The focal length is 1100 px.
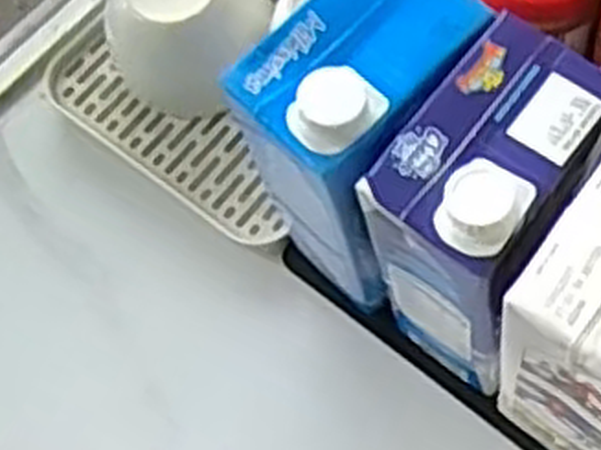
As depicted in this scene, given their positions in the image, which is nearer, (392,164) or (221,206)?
(392,164)

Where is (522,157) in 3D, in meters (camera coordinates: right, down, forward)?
(0.080, -0.024, 0.391)

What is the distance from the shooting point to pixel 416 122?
0.400 metres

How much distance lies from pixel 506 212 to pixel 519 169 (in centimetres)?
2.4

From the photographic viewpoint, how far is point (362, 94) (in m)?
0.398

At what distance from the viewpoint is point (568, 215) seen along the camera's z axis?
37.4cm

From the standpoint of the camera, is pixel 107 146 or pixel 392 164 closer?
pixel 392 164

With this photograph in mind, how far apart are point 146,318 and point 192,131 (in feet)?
0.339

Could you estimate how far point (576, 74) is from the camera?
1.294 ft

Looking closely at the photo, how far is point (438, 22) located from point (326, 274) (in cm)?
18.7

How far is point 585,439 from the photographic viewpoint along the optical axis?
45.7 cm

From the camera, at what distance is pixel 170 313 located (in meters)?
0.600

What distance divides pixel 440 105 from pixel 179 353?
25.0 centimetres

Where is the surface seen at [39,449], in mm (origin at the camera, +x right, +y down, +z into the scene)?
(-126, 109, 585)

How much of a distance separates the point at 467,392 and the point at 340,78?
21.4cm

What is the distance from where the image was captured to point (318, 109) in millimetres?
395

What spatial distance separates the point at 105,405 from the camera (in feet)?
1.937

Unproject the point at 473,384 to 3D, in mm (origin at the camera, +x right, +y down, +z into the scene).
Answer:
(84, 78, 540)

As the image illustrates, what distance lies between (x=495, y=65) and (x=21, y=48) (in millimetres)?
348

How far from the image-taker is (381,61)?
414 millimetres

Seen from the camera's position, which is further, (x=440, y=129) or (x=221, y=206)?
(x=221, y=206)
